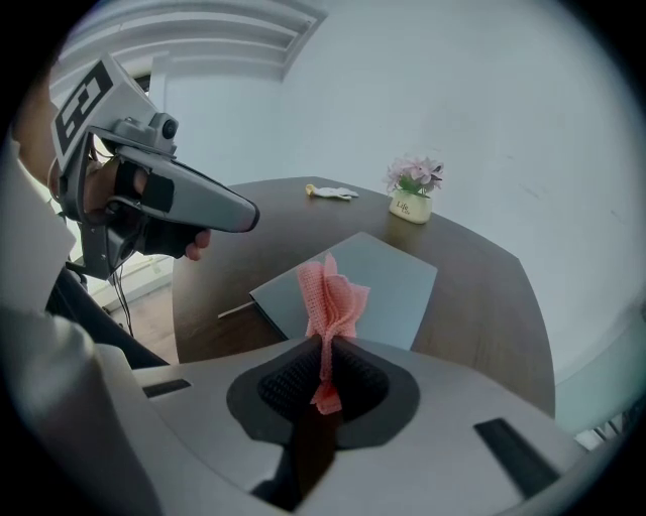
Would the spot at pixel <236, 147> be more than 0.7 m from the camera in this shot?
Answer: yes
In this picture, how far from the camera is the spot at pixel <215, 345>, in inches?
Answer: 4.6 in
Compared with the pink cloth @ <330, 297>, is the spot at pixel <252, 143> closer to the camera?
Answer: no
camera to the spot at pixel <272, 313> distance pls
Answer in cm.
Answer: 14.9 cm
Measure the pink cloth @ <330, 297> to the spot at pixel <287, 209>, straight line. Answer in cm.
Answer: 37.7 cm
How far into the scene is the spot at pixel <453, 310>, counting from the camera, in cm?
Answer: 17.1 cm
